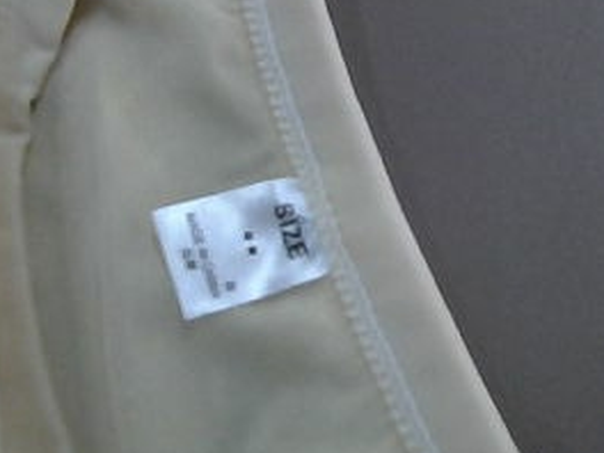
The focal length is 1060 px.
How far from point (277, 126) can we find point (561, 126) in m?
0.052

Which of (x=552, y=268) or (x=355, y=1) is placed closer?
(x=552, y=268)

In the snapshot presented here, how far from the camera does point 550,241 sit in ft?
0.607

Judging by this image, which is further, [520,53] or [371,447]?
[520,53]

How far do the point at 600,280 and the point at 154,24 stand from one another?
0.320 ft

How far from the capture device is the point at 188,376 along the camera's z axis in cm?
18.2

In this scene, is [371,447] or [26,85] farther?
[26,85]

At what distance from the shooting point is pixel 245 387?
0.590ft

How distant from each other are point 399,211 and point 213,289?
3.4 cm

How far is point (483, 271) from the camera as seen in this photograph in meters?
0.186

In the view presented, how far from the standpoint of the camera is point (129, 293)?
18.9cm

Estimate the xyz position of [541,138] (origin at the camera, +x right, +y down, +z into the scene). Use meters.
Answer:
(0.044, -0.016, 0.192)

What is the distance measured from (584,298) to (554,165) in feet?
0.083

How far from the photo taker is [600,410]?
0.571ft

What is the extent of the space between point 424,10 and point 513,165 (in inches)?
1.47

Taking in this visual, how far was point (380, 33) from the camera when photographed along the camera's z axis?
0.205 m

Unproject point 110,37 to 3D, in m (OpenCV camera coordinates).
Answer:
(-0.036, -0.037, 0.209)

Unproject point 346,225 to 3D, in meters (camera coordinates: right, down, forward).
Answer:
(0.008, 0.000, 0.185)

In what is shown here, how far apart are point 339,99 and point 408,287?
38mm

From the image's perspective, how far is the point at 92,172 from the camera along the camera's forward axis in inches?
7.95

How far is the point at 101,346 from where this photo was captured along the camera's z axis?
0.614 feet
